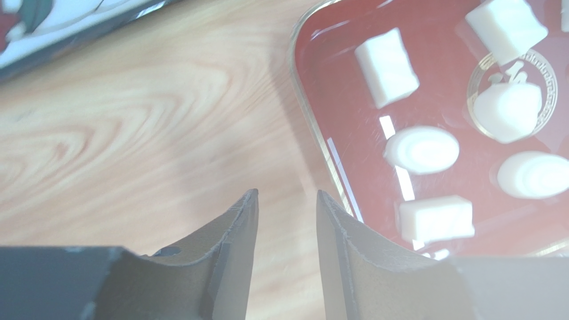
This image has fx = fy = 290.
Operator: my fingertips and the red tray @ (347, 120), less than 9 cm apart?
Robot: yes
